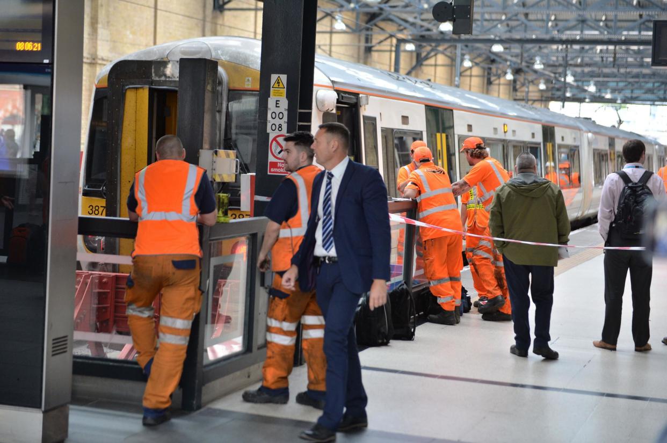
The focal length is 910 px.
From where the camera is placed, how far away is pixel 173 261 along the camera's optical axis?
5.32 meters

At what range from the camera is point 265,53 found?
699 centimetres

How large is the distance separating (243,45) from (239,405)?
5.08 metres

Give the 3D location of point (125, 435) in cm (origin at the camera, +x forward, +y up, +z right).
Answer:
(514, -121, -118)

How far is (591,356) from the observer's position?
7832mm

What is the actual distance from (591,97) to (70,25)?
5877cm

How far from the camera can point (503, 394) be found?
20.8ft

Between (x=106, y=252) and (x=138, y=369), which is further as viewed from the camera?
(x=106, y=252)

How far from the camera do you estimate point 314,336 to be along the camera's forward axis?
18.6ft

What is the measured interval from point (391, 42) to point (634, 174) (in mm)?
28787

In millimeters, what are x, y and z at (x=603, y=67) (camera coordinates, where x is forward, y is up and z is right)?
(43719, 7443, 13058)

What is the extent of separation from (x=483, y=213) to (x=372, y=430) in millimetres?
4796

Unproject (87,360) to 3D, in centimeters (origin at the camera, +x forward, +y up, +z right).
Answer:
(581, -89, -158)

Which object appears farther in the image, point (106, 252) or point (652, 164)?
point (652, 164)

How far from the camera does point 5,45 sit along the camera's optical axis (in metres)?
4.83

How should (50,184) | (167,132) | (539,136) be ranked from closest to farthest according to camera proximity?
(50,184) < (167,132) < (539,136)

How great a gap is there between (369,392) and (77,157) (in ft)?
8.63

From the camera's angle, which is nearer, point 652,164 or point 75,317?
point 75,317

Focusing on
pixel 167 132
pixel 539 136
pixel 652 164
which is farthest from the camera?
pixel 652 164

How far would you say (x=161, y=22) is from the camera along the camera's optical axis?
925 inches

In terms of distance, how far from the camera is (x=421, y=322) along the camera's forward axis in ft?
30.6

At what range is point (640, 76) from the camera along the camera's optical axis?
168 ft

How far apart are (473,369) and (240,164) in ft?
11.6
